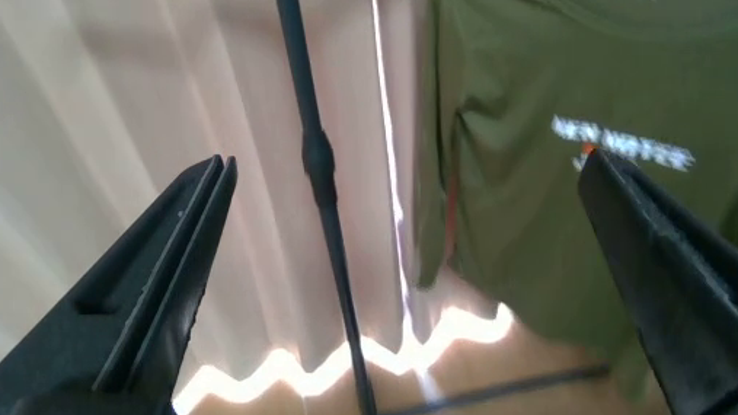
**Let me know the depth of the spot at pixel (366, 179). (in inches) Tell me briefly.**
29.7 inches or so.

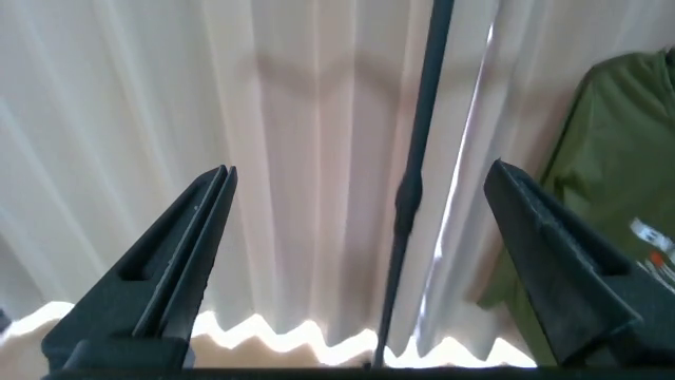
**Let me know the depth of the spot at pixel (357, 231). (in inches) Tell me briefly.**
29.2 inches or so.

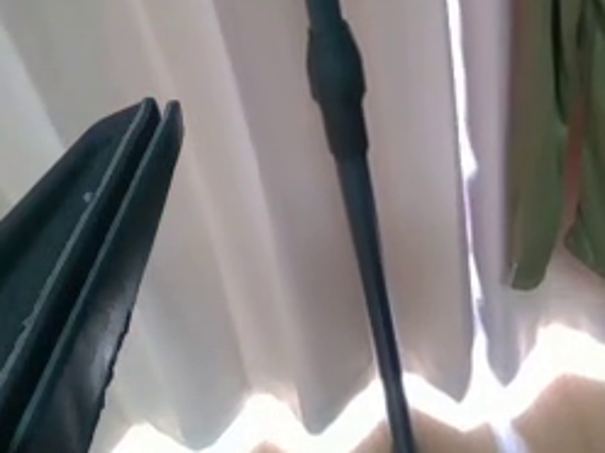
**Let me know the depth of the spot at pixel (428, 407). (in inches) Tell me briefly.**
43.3 inches or so.

